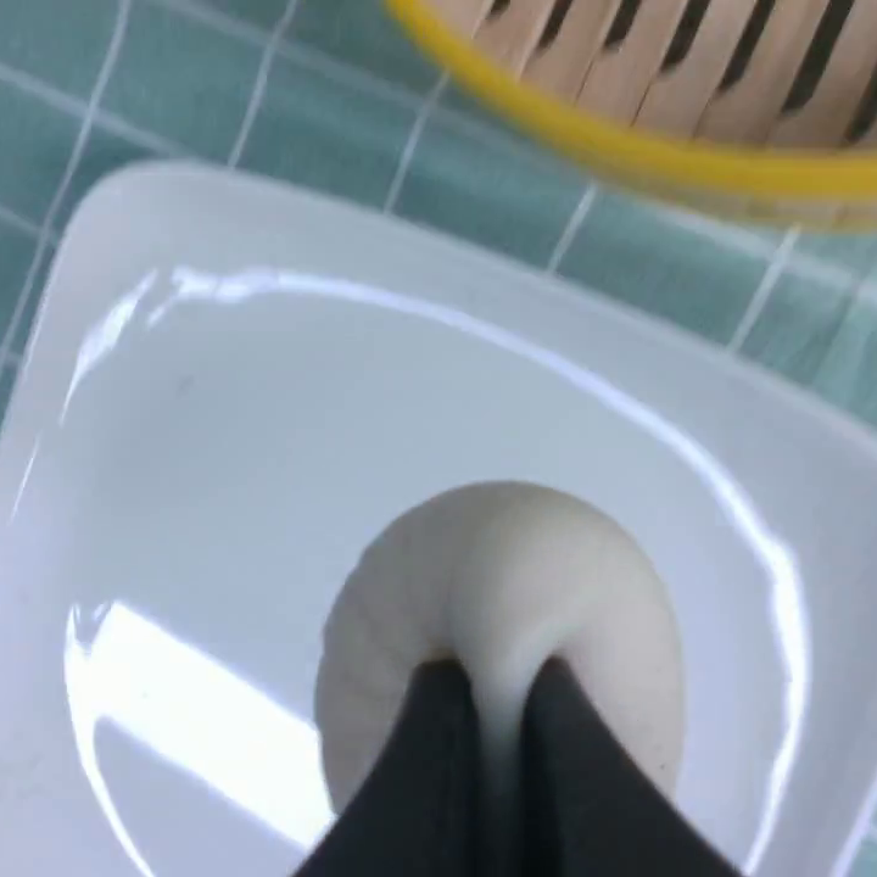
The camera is 27.9 cm above the work surface.
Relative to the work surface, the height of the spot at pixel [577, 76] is 3.9 cm.
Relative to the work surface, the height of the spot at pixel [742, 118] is 3.9 cm.
